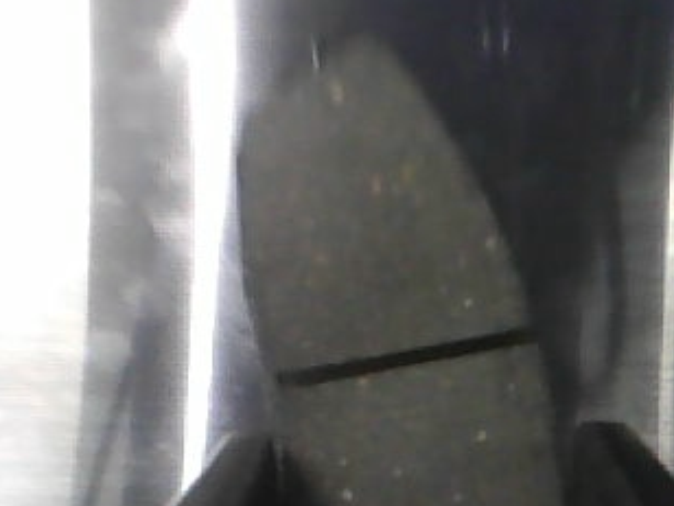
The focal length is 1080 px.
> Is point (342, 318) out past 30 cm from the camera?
no
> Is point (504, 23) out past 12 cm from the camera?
yes
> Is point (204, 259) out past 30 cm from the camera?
no
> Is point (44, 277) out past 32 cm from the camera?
no
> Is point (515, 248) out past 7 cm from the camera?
yes
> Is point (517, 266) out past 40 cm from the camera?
no
